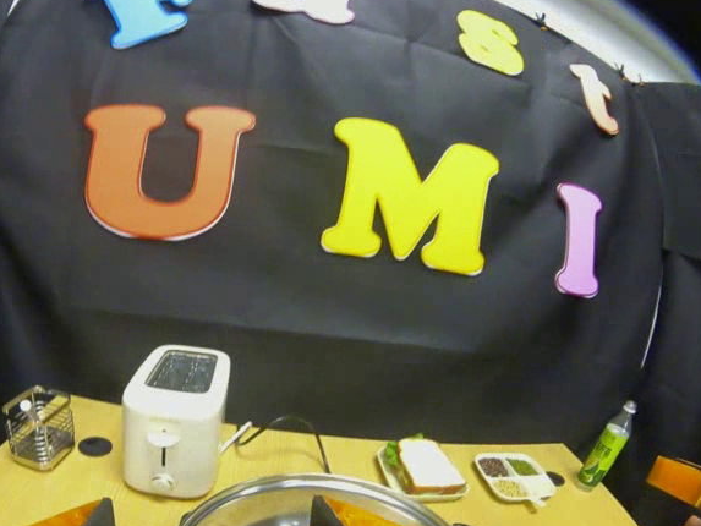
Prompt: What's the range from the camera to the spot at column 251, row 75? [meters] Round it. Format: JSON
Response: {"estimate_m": 0.67}

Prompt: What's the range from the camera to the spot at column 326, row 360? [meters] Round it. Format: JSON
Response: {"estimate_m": 0.74}

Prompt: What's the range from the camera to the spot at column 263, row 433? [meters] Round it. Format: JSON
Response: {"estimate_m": 0.62}

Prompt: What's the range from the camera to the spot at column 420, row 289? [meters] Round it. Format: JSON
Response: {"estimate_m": 0.78}

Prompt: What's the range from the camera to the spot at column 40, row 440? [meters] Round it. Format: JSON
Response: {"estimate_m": 0.32}

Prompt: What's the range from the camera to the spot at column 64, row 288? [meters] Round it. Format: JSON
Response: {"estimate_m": 0.59}

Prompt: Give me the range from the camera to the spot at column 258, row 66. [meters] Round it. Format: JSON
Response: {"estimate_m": 0.67}

